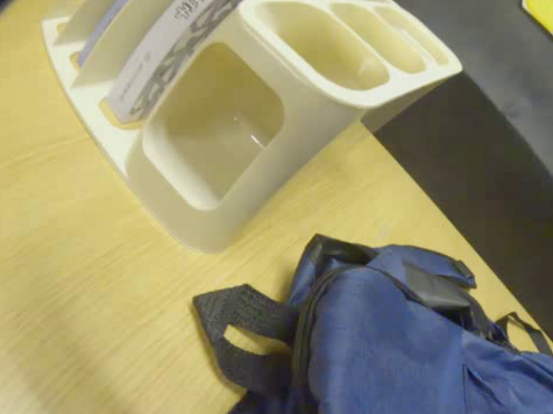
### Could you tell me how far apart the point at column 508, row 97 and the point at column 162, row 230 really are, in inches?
About 20 in

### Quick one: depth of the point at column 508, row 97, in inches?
About 19 in

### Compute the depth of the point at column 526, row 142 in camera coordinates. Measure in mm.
About 466 mm

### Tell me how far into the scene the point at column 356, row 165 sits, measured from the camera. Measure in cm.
About 47 cm

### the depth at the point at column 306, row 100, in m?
About 0.17 m

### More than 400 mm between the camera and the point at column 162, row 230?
No

